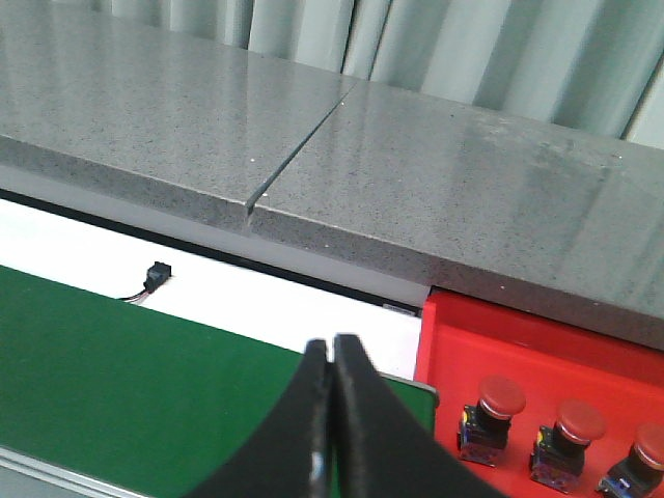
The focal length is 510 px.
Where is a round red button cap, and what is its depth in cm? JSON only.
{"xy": [579, 419], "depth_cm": 40.8}
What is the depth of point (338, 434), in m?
0.094
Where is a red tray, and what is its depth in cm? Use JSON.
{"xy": [473, 339], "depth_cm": 58.2}
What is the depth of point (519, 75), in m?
1.086
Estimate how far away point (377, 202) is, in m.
0.626
